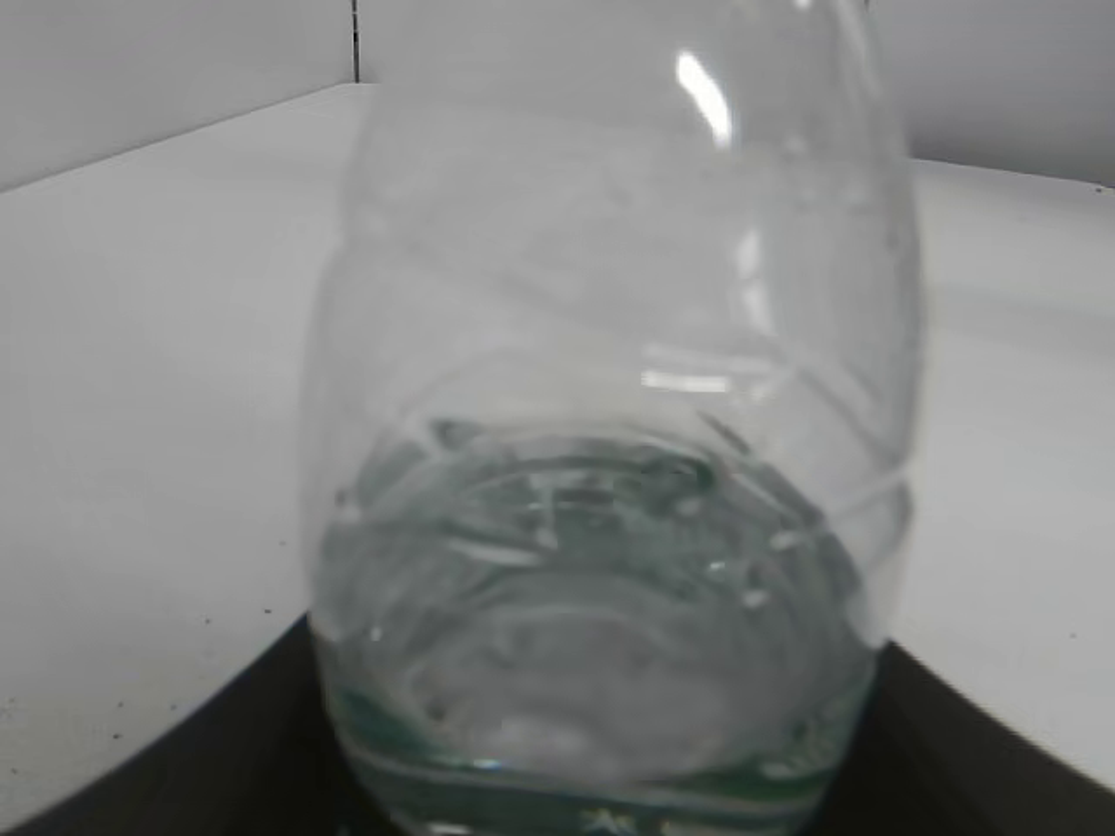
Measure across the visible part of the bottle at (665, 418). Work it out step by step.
True size ≈ 19.9 cm
Edge pixels: (305, 418), (913, 418)
Apparent size = 913 - 305 = 608 px
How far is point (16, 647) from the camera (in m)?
0.18
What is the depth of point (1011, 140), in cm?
58.6
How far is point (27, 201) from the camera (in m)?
0.41
